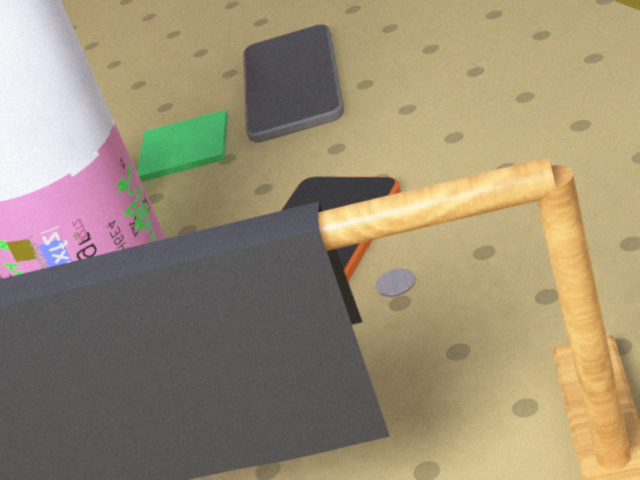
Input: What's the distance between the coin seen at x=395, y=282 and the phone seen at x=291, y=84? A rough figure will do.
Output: 26 cm
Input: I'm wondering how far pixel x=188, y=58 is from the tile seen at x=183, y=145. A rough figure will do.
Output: 15 cm
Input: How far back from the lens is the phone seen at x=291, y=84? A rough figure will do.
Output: 91 cm
